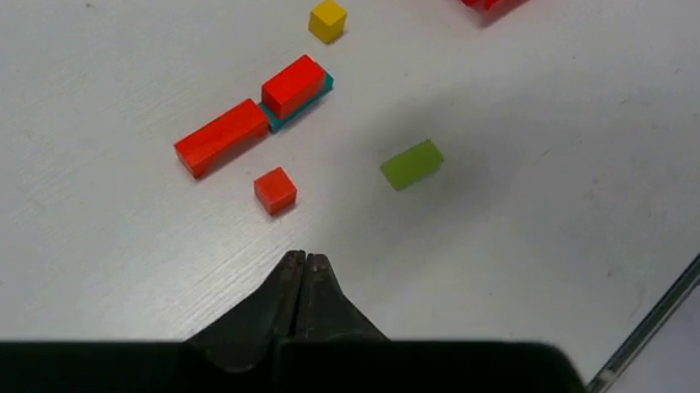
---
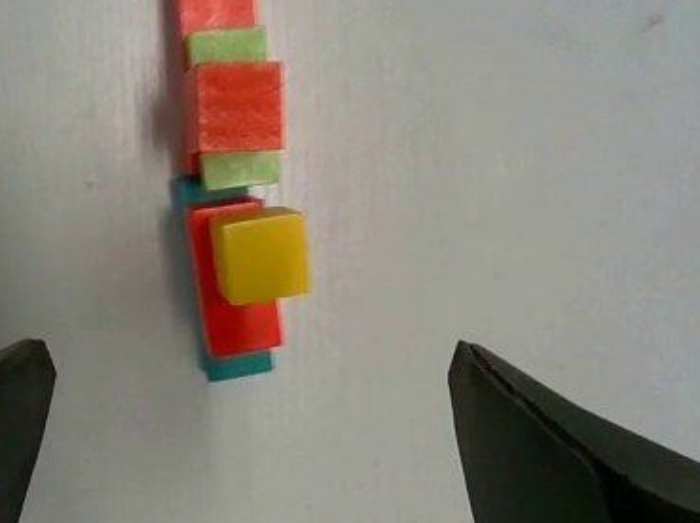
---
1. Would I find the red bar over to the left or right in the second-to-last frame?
Left.
